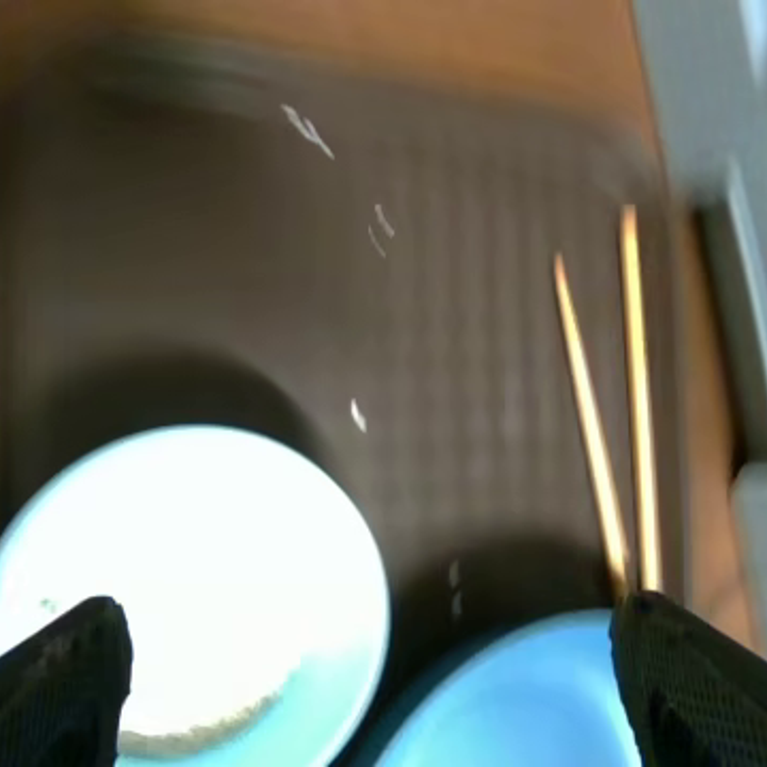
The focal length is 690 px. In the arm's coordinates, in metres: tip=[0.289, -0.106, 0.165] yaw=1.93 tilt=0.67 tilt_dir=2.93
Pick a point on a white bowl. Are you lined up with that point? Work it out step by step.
White bowl: at (190, 523)
Going straight down, the gripper lands at: (194, 519)
Gap right in the image: about 0.000 m
Gap up in the image: about -0.001 m
Image right, in the arm's axes = (cos(yaw), sin(yaw)) = (cos(1.93), sin(1.93)) = (-0.352, 0.936)
Image up, in the arm's axes = (-sin(yaw), cos(yaw)) = (-0.936, -0.352)
Move = gap right * image right + gap up * image up = 0.000 * (-0.352, 0.936) + (-0.001) * (-0.936, -0.352) = (0.001, 0.000) m
New position = tip + move = (0.289, -0.106) + (0.001, 0.000) = (0.290, -0.106) m
Distance to move = sqrt(0.001^2 + 0.000^2) = 0.001 m
Lined up (within 0.02 m)? 0.001 < 0.02, so yes
